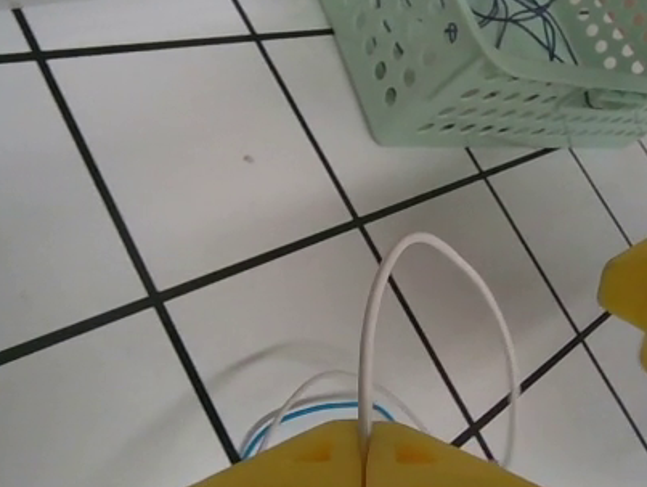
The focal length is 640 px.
> Need to know the nearer one: the spot at pixel [297, 425] or the spot at pixel [543, 108].
A) the spot at pixel [543, 108]
B) the spot at pixel [297, 425]
B
> Need to know the nearer one: the spot at pixel [310, 185] or the spot at pixel [95, 364].
A) the spot at pixel [310, 185]
B) the spot at pixel [95, 364]
B
> Where along the depth axis is the spot at pixel [445, 12], counting from the camera?
A) 5 in
B) 10 in
B
> Find the distance between the spot at pixel [95, 364] and the spot at pixel [543, 108].
A) 43 in
B) 20 in
C) 93 in
D) 9 in
D
> What depth does the camera see the spot at pixel [265, 294] at?
A) 9 in
B) 14 in
A
> Quick one: depth of the spot at pixel [20, 98]?
A) 4 in
B) 9 in
B
